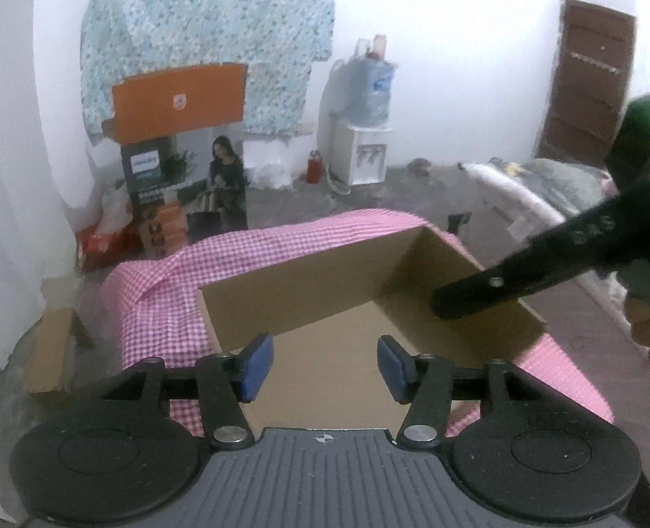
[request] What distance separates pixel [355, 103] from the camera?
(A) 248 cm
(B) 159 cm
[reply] B
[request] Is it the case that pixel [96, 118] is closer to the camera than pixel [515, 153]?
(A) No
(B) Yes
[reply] B
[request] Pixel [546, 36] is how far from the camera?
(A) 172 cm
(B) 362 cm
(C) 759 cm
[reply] A
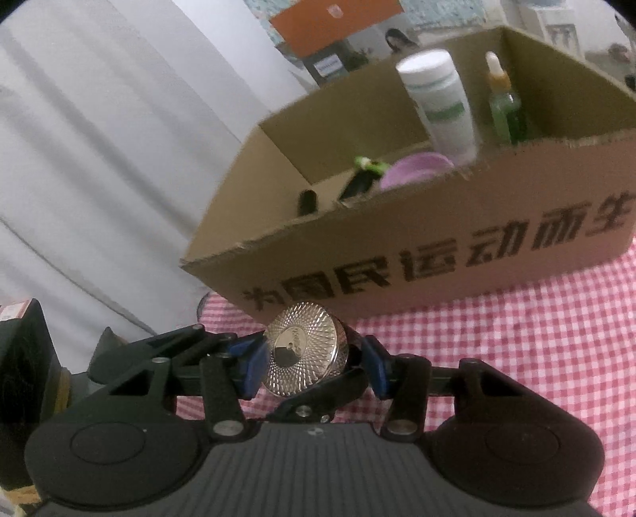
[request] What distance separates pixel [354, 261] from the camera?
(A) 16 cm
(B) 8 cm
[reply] A
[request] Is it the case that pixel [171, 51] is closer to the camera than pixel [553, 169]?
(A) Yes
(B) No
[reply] B
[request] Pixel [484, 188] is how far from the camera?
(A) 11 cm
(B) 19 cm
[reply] A
